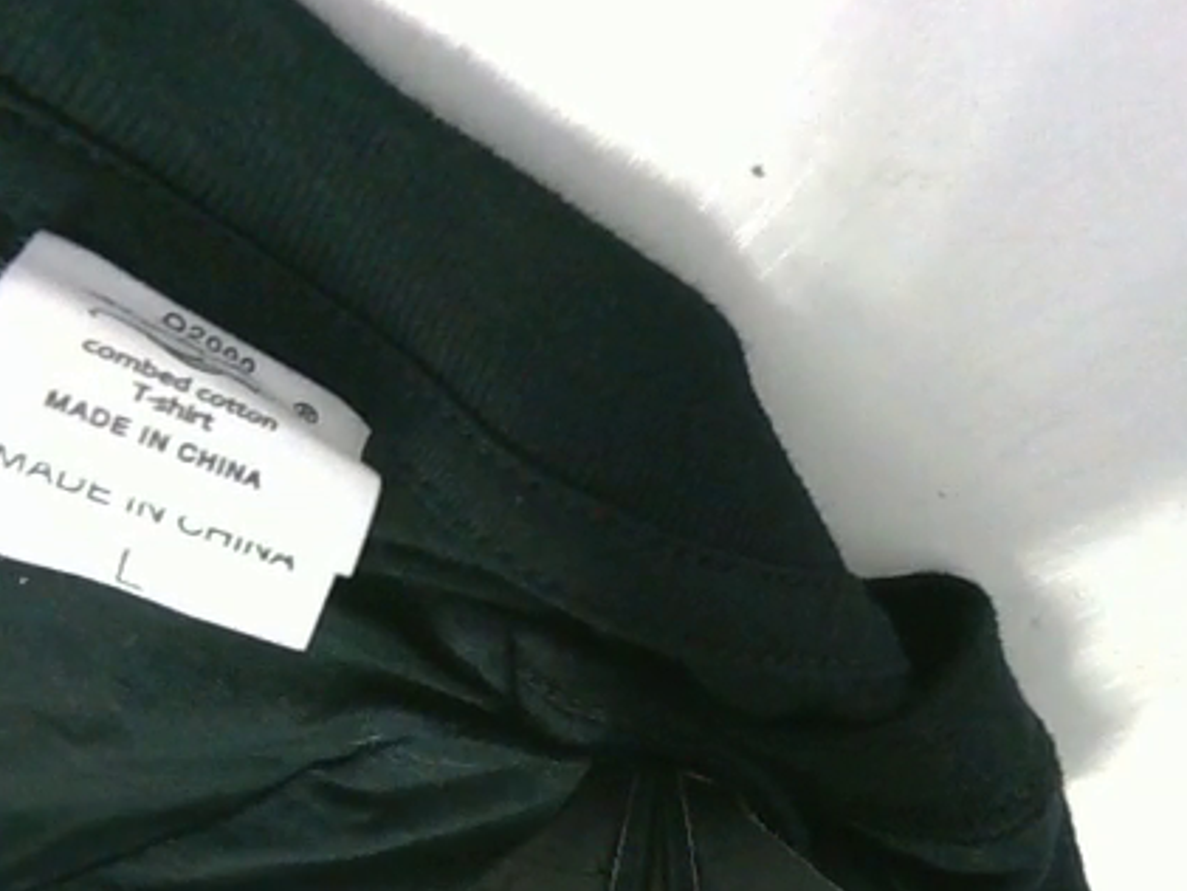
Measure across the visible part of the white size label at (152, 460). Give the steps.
Actual size ~ 2.0 cm
Edge pixels: (111, 585), (200, 318)
Size in pixels = sqrt((200 - 111)**2 + (585 - 318)**2) = 281 px
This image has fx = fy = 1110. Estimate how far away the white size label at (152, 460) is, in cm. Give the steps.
Depth = focal length * actual size / size in pixels = 1110 * 2.0 / 281 = 7.9 cm
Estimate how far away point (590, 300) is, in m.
0.087
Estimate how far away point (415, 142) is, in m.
0.079
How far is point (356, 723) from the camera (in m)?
0.125
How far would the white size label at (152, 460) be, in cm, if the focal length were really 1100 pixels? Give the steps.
Depth = focal length * actual size / size in pixels = 1100 * 2.0 / 281 = 7.8 cm
